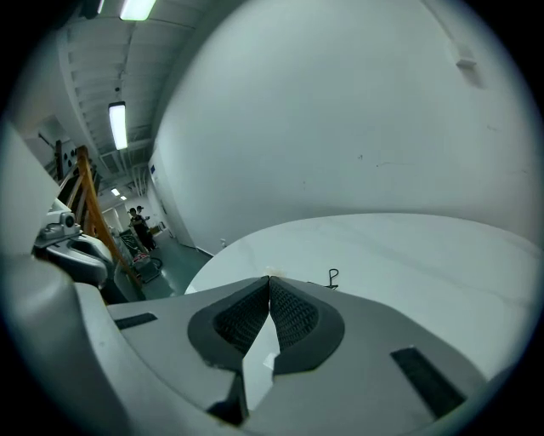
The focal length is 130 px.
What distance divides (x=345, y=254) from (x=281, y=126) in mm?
557

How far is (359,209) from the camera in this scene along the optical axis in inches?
18.36

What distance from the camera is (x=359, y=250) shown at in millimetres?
294

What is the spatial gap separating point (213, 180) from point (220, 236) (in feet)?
1.989

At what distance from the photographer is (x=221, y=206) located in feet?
3.429

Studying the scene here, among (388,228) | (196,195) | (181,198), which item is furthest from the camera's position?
(181,198)

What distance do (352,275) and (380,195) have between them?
1.144 ft

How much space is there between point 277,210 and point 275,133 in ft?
1.305

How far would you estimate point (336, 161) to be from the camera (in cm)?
44.6

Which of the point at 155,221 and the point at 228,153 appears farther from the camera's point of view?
the point at 155,221

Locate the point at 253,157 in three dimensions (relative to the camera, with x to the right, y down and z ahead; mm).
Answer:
(-102, -323, 657)

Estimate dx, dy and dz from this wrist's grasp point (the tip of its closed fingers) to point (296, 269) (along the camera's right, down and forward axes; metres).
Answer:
(0.066, 0.079, 0.200)

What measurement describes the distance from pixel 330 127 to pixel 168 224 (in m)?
3.682

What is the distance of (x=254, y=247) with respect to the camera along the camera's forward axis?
0.450 m

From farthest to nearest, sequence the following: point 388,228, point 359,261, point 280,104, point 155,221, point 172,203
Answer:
point 155,221 > point 172,203 > point 280,104 > point 388,228 > point 359,261

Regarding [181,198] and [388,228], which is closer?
[388,228]

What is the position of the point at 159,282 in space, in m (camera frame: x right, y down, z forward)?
(-1.728, 1.001, 1.455)

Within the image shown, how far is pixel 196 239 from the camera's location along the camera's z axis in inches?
74.96

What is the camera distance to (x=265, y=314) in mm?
98

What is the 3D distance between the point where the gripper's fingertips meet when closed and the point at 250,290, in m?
0.021

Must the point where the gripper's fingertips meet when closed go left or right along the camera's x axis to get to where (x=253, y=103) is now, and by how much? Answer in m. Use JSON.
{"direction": "left", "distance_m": 0.087}

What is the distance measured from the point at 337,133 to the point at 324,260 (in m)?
0.442

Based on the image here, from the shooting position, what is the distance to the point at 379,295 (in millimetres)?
174

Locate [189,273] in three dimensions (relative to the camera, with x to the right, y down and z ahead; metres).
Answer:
(-1.205, 0.824, 1.577)

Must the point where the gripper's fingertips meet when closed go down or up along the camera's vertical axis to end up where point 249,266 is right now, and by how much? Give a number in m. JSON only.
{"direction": "down", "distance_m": 0.094}

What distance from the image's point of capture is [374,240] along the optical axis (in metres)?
0.307

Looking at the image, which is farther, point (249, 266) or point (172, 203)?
point (172, 203)
